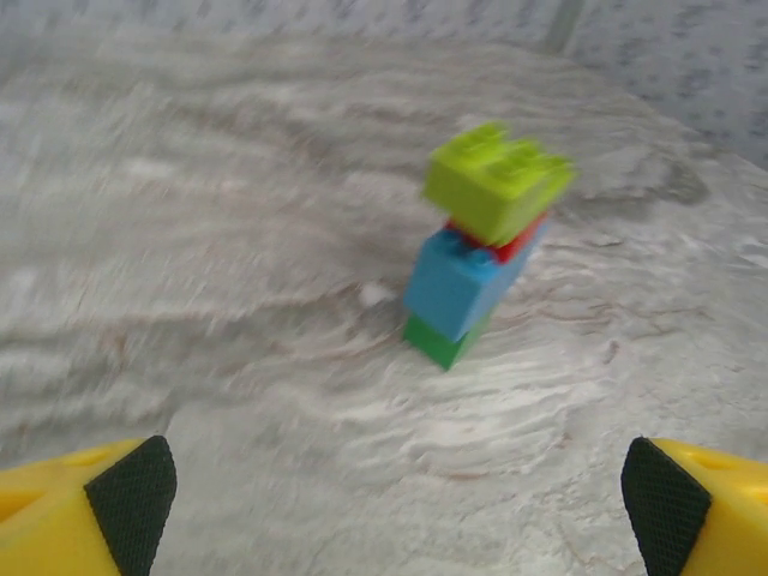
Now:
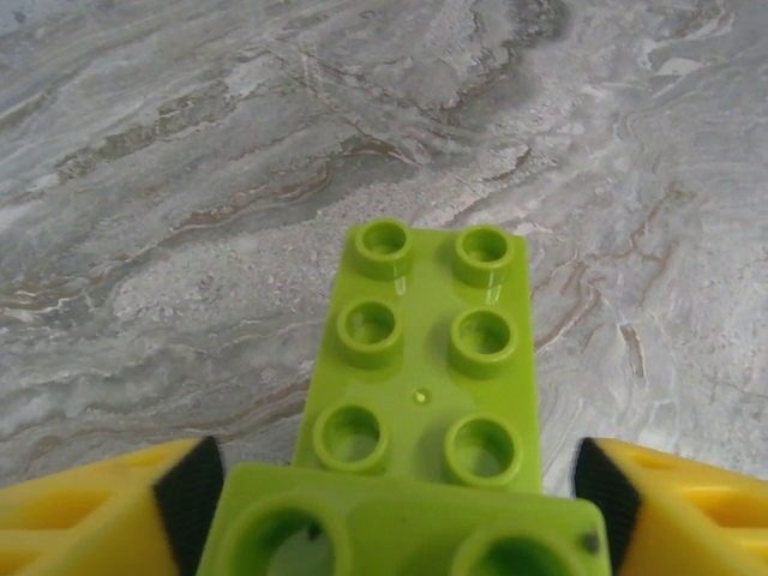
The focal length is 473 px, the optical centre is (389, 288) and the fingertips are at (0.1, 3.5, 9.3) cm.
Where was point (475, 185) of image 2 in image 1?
[573, 239]
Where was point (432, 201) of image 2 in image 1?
[542, 231]
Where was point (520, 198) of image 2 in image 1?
[596, 259]
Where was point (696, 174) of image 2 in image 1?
[723, 312]
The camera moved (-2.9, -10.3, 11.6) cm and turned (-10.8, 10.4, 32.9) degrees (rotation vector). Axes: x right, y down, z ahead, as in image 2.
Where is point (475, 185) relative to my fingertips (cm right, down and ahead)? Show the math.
In image 1: (573, 239)
Lens distortion: small
Corrected for the turn = (573, 239) rotated by (10.8, -10.4, -32.9) degrees = (410, 84)
Parallax in y = 84 - 185 = -101 px
Pixels from centre = 84 - 288 = -204 px
Depth = (focal length * move down - pixels from centre * move ahead) / parallax = (473 * (-10.3) - (-204) * 11.6) / (-101) = (-4871.9 - (-2366.4)) / (-101) = -2505.5 / (-101) = 24.8 cm
Right of the camera = (x - centre x) * depth / focal length = (475 - 389) * 24.8 / 473 = 4.5 cm
Down from the camera = (y - centre y) * depth / focal length = (185 - 288) * 24.8 / 473 = -5.4 cm
From the fingertips = (right, down, depth) - fingertips = (4.5, -5.4, 24.8) - (0.1, 3.5, 9.3) = (4.4, -8.9, 15.5) cm
Would the fingertips close on that exact spot? no
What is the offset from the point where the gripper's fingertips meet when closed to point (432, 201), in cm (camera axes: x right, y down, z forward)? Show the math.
In image 1: (542, 231)
Lens distortion: small
Corrected for the turn = (542, 231) rotated by (10.8, -10.4, -32.9) degrees = (380, 92)
Parallax in y = 92 - 201 = -109 px
Pixels from centre = 92 - 288 = -196 px
Depth = (focal length * move down - pixels from centre * move ahead) / parallax = (473 * (-10.3) - (-196) * 11.6) / (-109) = (-4871.9 - (-2273.6)) / (-109) = -2598.3 / (-109) = 23.8 cm
Right of the camera = (x - centre x) * depth / focal length = (432 - 389) * 23.8 / 473 = 2.2 cm
Down from the camera = (y - centre y) * depth / focal length = (201 - 288) * 23.8 / 473 = -4.4 cm
From the fingertips = (right, down, depth) - fingertips = (2.2, -4.4, 23.8) - (0.1, 3.5, 9.3) = (2.1, -7.9, 14.5) cm
Would the fingertips close on that exact spot? no
